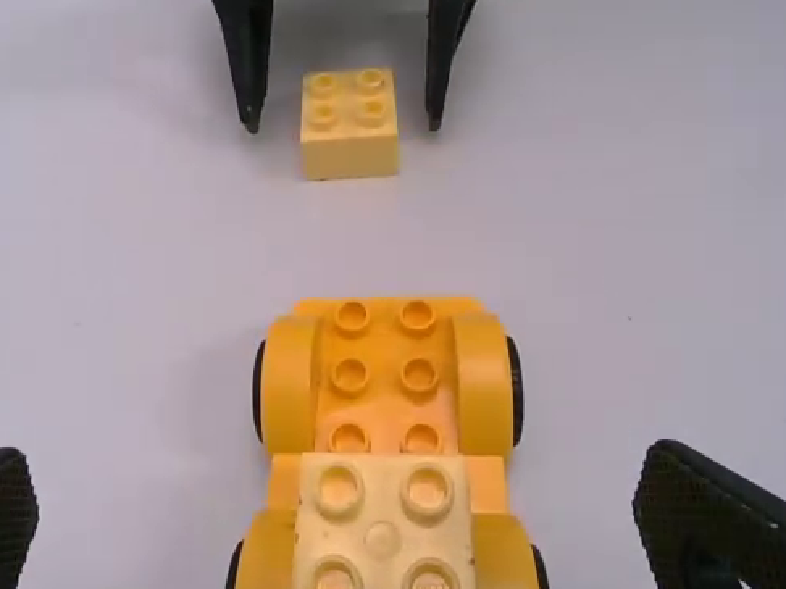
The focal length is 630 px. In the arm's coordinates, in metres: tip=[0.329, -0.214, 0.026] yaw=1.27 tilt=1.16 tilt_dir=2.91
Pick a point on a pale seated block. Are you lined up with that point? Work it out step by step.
Pale seated block: at (383, 583)
Spot straight below the gripper: (356, 523)
Gap right in the image ≈ 0.004 m
Gap up in the image ≈ -0.009 m
Image right, in the arm's axes = (cos(yaw), sin(yaw)) = (cos(1.27), sin(1.27)) = (0.296, 0.955)
Image up, in the arm's axes = (-sin(yaw), cos(yaw)) = (-0.955, 0.296)
Move = gap right × image right + gap up × image up = 0.004 × (0.296, 0.955) + (-0.009) × (-0.955, 0.296) = (0.010, 0.001) m
Goal = tip + move = (0.329, -0.214) + (0.010, 0.001) = (0.339, -0.213) m
Length of the move = √(0.010² + 0.001²) = 0.010 m
Lined up (within 0.02 m)? 0.010 < 0.02, so yes
